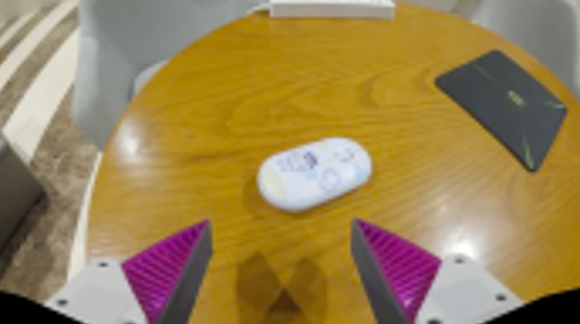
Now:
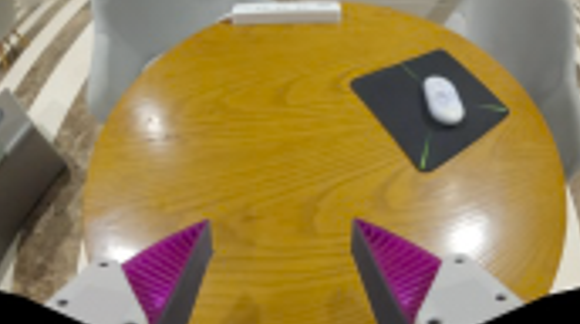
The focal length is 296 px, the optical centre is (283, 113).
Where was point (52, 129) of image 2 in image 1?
[28, 150]
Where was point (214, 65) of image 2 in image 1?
[260, 60]
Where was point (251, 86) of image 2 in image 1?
[320, 84]
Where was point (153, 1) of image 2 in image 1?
[148, 3]
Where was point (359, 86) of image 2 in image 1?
[443, 85]
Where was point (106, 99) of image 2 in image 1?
[96, 110]
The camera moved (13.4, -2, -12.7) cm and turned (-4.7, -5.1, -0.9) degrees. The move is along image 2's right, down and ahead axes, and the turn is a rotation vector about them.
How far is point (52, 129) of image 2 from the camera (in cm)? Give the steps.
Match in image 1: (28, 150)
Lens distortion: too large to triangulate
Estimated depth ≈ 145.9 cm
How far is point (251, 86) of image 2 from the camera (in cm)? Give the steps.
Match in image 1: (320, 84)
Lens distortion: small
Corrected for the turn = (320, 84) rotated by (4.7, 5.1, 0.9) degrees = (348, 59)
Parallax in x = 348 − 251 = 97 px
Pixels from centre = 348 − 283 = 65 px
Depth = (focal length × move right − pixels from centre × move ahead) ÷ parallax = (296 × 13.4 − 65 × (-12.7)) ÷ 97 = (3966.4 − (-825.5)) ÷ 97 = 4791.9 ÷ 97 = 49.4 cm
